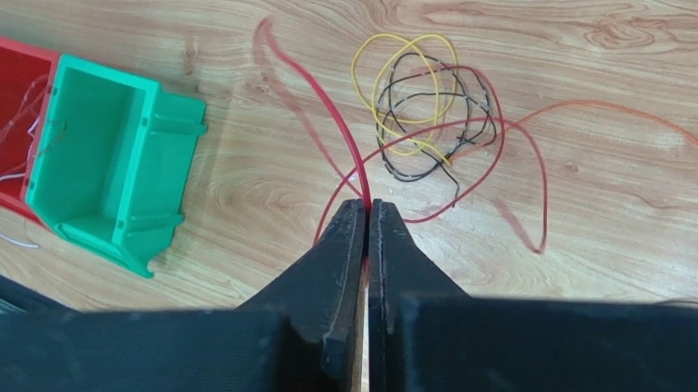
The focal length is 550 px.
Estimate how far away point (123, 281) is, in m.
0.547
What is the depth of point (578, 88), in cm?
39.7
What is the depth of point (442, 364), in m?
0.032
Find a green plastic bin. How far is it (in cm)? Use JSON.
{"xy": [133, 216], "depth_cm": 46.0}
